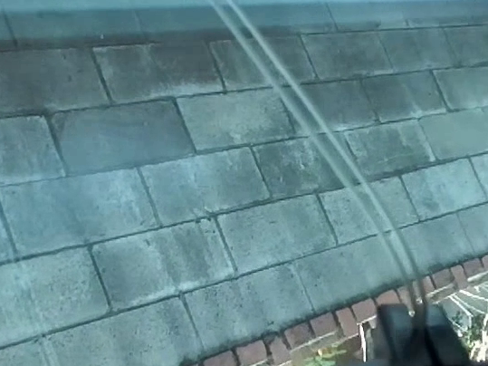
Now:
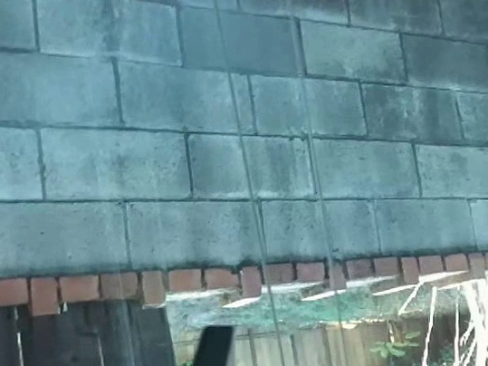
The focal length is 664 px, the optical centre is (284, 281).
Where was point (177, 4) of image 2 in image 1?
[45, 113]
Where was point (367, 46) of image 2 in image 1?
[248, 108]
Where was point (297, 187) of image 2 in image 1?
[216, 269]
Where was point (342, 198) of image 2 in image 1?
[263, 268]
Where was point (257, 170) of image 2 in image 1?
[172, 263]
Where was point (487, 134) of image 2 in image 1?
[383, 165]
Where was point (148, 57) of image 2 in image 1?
[28, 176]
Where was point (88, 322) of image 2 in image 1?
out of view
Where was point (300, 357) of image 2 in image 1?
out of view
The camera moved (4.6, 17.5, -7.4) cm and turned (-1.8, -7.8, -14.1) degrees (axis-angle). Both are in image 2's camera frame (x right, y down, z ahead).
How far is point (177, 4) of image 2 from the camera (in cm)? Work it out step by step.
In image 1: (45, 113)
Lens distortion: small
With the camera's turn undone = (45, 113) rotated by (1.8, 7.8, 14.1) degrees = (189, 56)
Shift in y = 56 − 4 = 52 px
Pixels from centre = 56 − 281 = -225 px
Depth = (focal length × move down − pixels from centre × move ahead) ÷ shift = (664 × 17.5 − (-225) × (-7.4)) ÷ 52 = (11620 − 1665) ÷ 52 = 9955 ÷ 52 = 191.4 cm
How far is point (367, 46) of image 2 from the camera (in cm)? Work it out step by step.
In image 1: (248, 108)
Lens distortion: small
With the camera's turn undone = (248, 108) rotated by (1.8, 7.8, 14.1) degrees = (384, 92)
Shift in y = 92 − 46 = 46 px
Pixels from centre = 92 − 281 = -189 px
Depth = (focal length × move down − pixels from centre × move ahead) ÷ shift = (664 × 17.5 − (-189) × (-7.4)) ÷ 46 = (11620 − 1398.6) ÷ 46 = 10221.4 ÷ 46 = 222.2 cm
